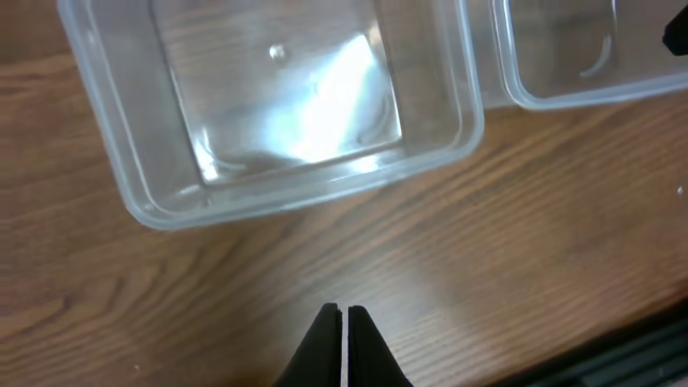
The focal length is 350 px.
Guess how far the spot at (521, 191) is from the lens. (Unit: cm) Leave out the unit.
29.9
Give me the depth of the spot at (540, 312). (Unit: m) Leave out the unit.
0.314
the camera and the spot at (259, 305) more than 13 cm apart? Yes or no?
Yes.
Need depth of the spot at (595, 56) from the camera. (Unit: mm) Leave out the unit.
298
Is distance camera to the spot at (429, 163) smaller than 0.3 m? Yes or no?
Yes.
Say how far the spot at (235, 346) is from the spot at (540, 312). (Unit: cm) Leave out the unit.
26.6
